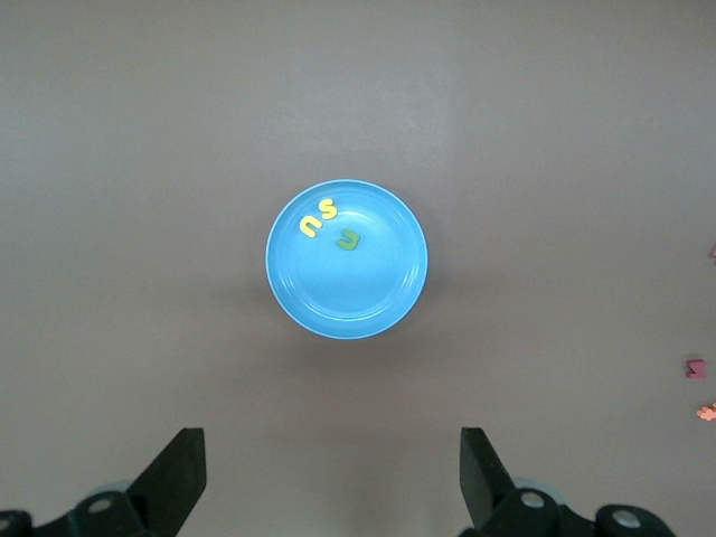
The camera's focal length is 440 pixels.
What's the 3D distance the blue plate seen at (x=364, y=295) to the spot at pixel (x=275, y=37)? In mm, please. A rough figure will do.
325 mm
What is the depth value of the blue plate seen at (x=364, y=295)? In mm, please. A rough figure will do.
553 mm
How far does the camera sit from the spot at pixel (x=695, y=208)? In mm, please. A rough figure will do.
538 mm
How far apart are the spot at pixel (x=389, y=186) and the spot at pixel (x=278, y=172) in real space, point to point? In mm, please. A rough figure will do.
138 mm
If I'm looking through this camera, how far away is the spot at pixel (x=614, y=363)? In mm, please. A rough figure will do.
576 mm
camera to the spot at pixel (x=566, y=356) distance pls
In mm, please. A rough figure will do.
575 mm
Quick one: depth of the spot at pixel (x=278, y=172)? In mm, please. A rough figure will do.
532 mm
